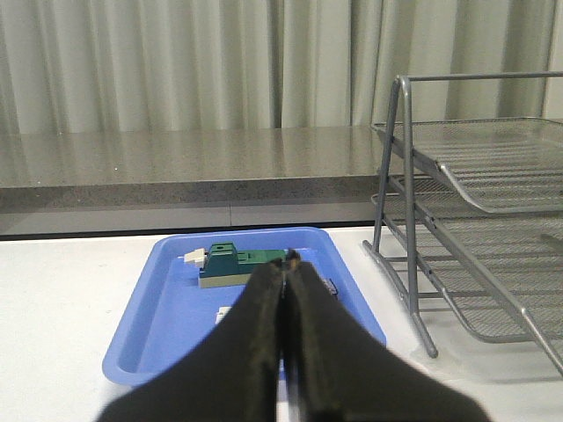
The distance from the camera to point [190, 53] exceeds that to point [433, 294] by 29 inches.
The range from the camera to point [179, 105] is 49 inches.
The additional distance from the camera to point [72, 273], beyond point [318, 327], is 21 inches.
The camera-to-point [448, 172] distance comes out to 16 inches.
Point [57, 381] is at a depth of 16 inches.
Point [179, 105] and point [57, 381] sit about 37 inches from each other.
